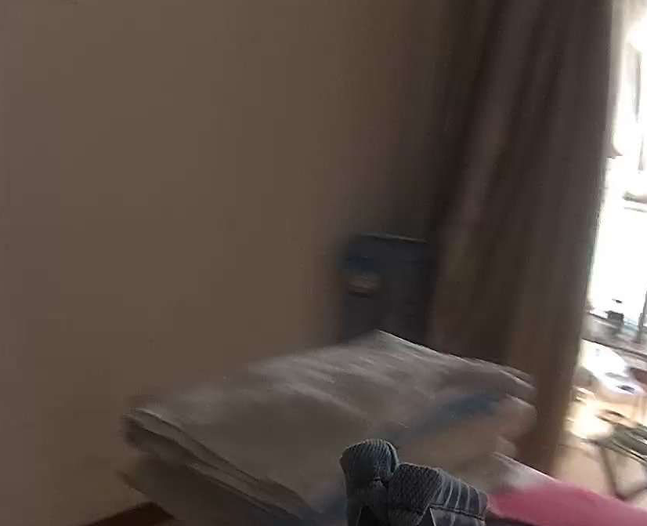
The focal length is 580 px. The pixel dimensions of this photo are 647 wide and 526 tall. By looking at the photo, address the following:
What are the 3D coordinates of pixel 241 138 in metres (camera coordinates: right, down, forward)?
(-0.217, -0.330, 1.508)

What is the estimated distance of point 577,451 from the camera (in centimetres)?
173.7

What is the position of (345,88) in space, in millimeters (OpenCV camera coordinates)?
(57, -541, 1750)

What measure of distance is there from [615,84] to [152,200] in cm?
129.7

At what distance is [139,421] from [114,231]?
0.880 metres

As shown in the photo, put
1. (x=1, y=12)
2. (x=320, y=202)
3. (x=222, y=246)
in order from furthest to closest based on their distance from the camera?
(x=320, y=202), (x=222, y=246), (x=1, y=12)

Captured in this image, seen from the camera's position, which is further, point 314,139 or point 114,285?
point 314,139

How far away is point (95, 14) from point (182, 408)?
3.391ft

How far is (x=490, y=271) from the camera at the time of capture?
1741mm

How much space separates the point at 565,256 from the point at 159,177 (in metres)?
1.127

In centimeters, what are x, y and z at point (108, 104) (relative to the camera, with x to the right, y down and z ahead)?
(-48.0, -36.7, 121.9)

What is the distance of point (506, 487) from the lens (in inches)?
22.84

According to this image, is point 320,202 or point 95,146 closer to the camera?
point 95,146

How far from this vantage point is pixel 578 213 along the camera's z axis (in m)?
1.577

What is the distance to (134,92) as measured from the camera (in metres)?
1.263

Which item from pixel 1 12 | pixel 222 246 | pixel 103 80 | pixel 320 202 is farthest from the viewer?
pixel 320 202

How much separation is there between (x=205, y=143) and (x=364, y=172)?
2.015ft

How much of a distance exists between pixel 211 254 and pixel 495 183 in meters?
0.860

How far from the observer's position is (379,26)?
1.807 metres

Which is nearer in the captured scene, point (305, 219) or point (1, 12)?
point (1, 12)

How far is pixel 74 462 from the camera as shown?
1238 millimetres

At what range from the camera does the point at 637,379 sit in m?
2.083

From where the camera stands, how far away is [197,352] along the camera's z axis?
1496 millimetres
